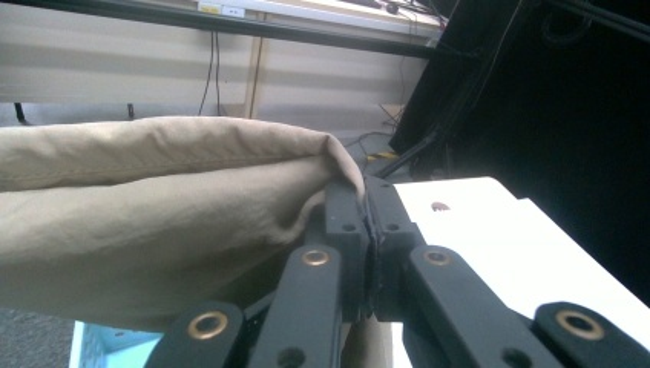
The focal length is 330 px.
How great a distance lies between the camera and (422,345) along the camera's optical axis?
2.64 inches

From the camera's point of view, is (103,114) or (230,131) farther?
(103,114)

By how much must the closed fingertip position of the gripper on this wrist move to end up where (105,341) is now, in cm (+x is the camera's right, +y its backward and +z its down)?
(-22.6, -21.0, 14.7)

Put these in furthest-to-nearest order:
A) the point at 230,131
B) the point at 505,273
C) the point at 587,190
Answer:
the point at 587,190 > the point at 505,273 > the point at 230,131

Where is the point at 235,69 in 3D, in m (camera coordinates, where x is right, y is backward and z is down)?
(-0.385, -1.419, -0.489)

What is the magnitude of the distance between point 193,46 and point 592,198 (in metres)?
1.572

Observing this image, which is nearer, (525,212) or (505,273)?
(505,273)

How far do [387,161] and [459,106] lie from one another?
53.1 cm

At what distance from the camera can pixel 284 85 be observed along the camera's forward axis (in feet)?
5.182

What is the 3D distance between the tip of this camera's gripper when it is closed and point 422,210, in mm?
573

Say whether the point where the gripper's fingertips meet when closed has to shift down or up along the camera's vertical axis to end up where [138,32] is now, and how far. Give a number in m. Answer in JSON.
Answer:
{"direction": "up", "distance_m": 0.545}

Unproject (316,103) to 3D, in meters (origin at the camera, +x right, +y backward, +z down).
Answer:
(-0.046, -1.732, -0.420)

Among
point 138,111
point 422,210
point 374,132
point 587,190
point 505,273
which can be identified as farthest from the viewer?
point 374,132

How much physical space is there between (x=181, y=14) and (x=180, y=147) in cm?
101.0

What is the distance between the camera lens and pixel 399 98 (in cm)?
195.2

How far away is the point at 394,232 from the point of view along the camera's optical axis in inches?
3.04

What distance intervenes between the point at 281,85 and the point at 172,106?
1.613ft

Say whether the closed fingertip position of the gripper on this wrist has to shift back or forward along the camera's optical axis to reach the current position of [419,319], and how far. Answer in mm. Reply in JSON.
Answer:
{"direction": "back", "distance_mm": 45}

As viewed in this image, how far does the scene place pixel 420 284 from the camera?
64 mm

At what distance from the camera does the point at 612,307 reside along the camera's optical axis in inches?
22.54

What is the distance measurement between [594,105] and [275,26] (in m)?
1.144

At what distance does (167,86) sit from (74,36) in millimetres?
326

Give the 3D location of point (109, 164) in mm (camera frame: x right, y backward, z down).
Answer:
(-69, -106, -6)

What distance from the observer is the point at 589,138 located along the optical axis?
118.9 centimetres

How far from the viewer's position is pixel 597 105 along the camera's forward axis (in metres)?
1.170

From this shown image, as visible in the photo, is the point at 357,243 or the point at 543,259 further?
the point at 543,259

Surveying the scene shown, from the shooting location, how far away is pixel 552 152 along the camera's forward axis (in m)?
1.305
